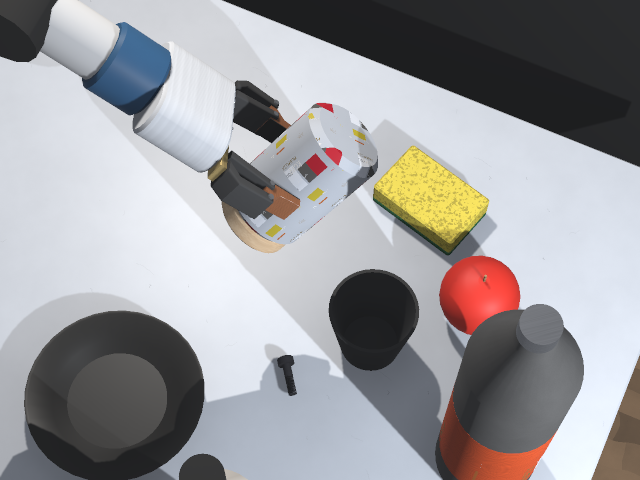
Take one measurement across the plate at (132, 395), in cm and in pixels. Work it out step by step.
Real size ≈ 16.0 cm
Edge pixels: (25, 395), (204, 395)
Size in the image = 204 - 25 = 179 px
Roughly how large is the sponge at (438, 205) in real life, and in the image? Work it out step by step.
Real size ≈ 9.9 cm
Edge pixels: (389, 169), (471, 230)
Size in the image = √((471 - 389)² + (230 - 169)²) = 102 px
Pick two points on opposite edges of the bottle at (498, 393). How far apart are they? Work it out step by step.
Real size ≈ 8.5 cm
Edge pixels: (456, 380), (566, 414)
Size in the image = √((566 - 456)² + (414 - 380)²) = 115 px
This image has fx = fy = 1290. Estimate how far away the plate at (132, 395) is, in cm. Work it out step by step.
Depth = focal length × real size / size in the image = 1290 × 16.0 / 179 = 115.3 cm
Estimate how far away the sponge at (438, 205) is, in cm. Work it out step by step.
Depth = focal length × real size / size in the image = 1290 × 9.9 / 102 = 125.2 cm
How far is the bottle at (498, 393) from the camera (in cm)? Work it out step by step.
Depth = focal length × real size / size in the image = 1290 × 8.5 / 115 = 95.3 cm
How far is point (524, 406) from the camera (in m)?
0.912
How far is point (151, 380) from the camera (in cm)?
117.3
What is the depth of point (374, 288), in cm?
116.4
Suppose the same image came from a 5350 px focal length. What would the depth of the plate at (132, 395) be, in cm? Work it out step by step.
Depth = focal length × real size / size in the image = 5350 × 16.0 / 179 = 478.2 cm
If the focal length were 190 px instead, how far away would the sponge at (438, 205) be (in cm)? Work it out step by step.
Depth = focal length × real size / size in the image = 190 × 9.9 / 102 = 18.4 cm
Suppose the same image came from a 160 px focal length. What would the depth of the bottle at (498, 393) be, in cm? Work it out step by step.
Depth = focal length × real size / size in the image = 160 × 8.5 / 115 = 11.8 cm
